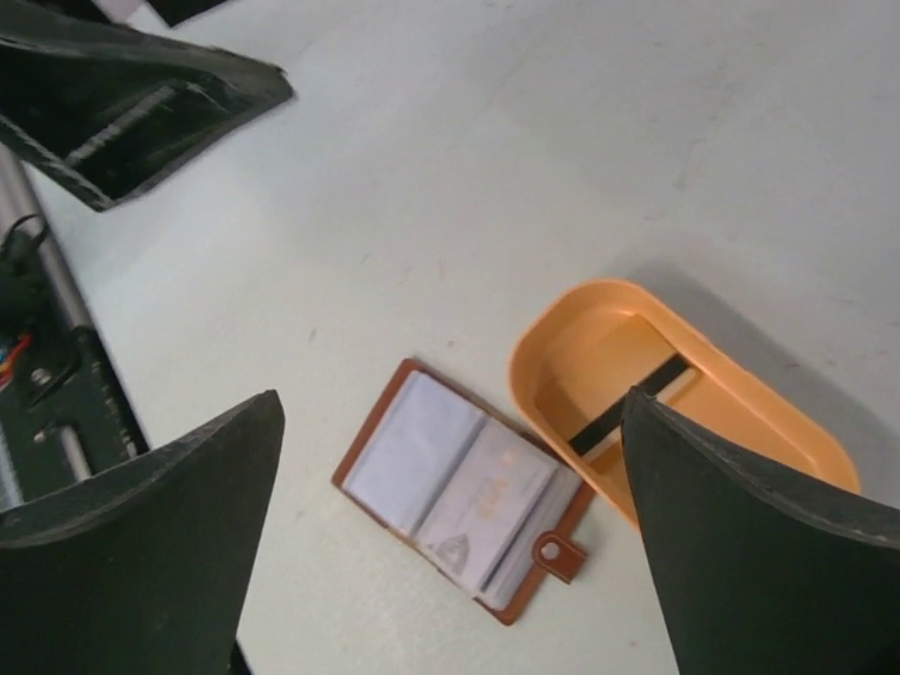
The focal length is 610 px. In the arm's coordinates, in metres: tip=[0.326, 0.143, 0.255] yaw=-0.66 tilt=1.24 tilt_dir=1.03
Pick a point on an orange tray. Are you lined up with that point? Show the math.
Orange tray: at (606, 343)
Going straight down, the gripper lands at: (584, 487)
Offset right in the picture ≈ 0.021 m
Offset up in the picture ≈ 0.089 m
Picture right, in the arm's axes = (cos(yaw), sin(yaw)) = (cos(-0.66), sin(-0.66)) = (0.790, -0.613)
Picture up, in the arm's axes = (-sin(yaw), cos(yaw)) = (0.613, 0.790)
Move = offset right × picture right + offset up × picture up = 0.021 × (0.790, -0.613) + 0.089 × (0.613, 0.790) = (0.071, 0.057) m
Goal = tip + move = (0.326, 0.143) + (0.071, 0.057) = (0.397, 0.200) m
Length of the move = √(0.071² + 0.057²) = 0.091 m
Lined up (within 0.02 m)? 0.091 ≥ 0.02, so no
